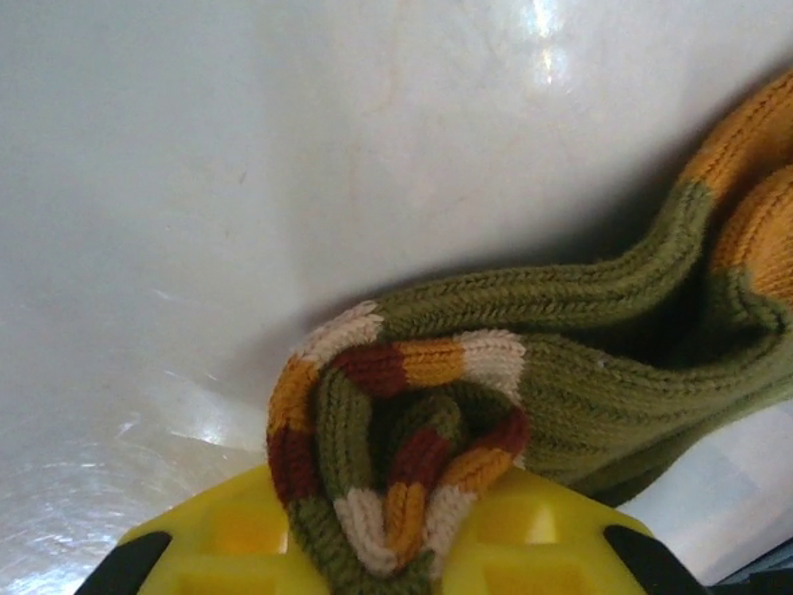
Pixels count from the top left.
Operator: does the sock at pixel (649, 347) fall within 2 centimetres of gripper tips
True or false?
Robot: false
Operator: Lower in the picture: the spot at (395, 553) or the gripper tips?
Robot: the spot at (395, 553)
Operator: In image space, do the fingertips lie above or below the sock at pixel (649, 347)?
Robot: below
